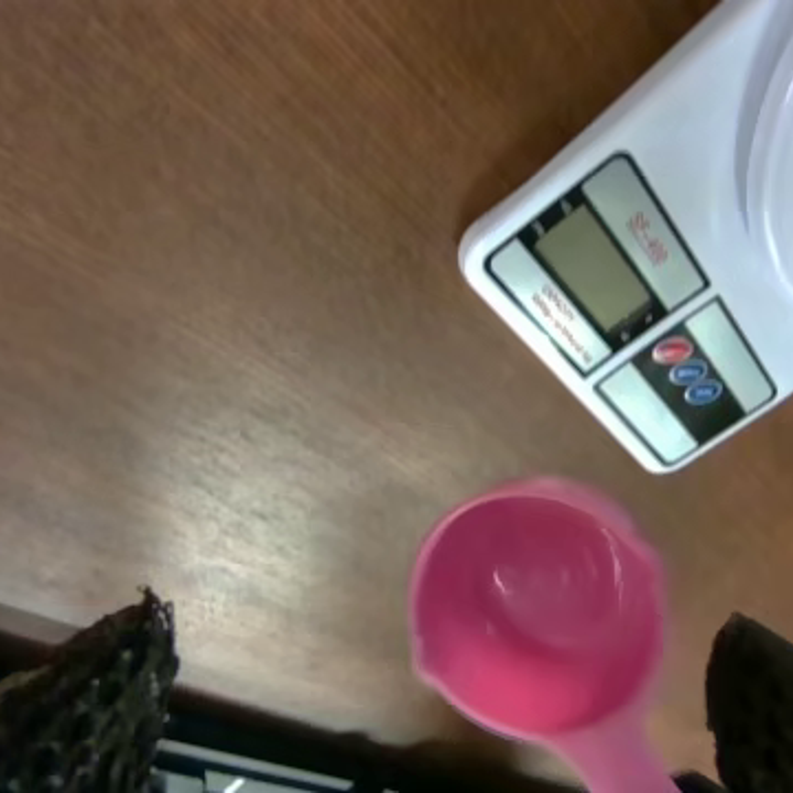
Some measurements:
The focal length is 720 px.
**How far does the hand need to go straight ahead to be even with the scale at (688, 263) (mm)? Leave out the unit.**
171

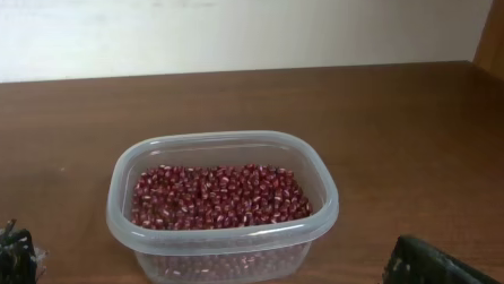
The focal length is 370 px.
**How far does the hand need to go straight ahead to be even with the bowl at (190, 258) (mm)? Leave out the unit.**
109

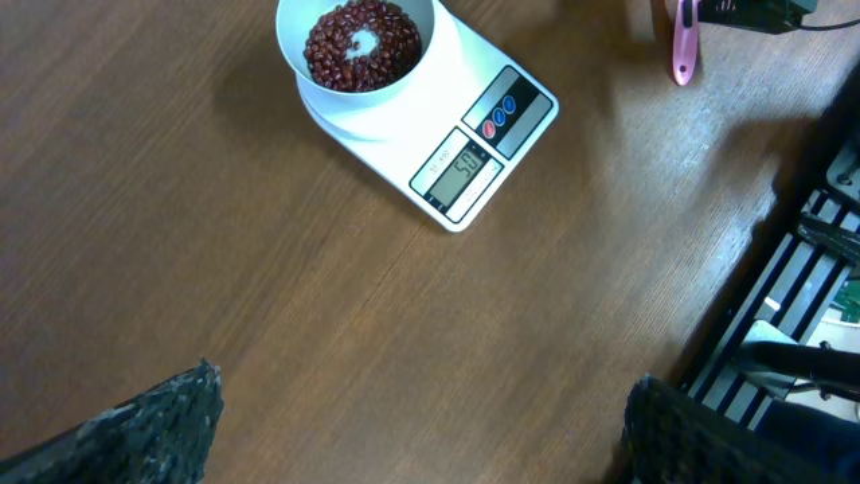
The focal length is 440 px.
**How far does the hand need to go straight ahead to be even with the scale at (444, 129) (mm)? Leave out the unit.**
311

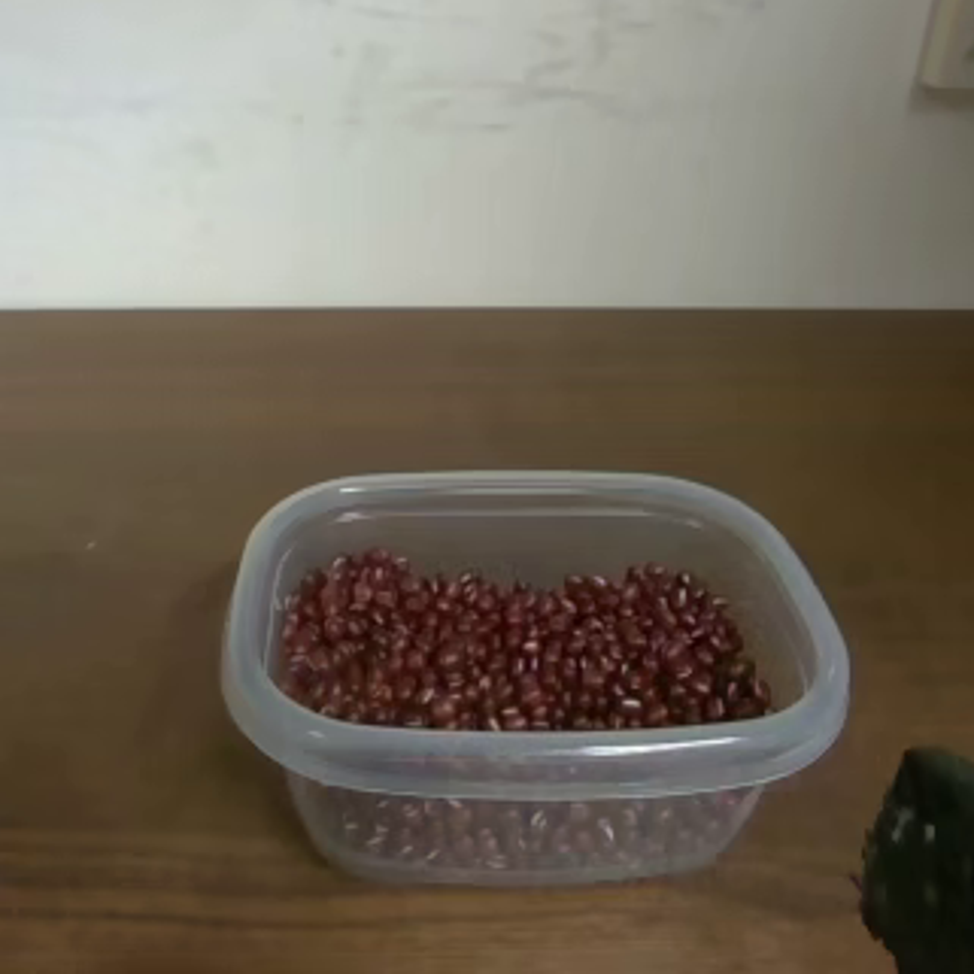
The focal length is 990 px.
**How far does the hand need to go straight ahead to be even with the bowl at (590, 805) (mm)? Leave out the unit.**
115

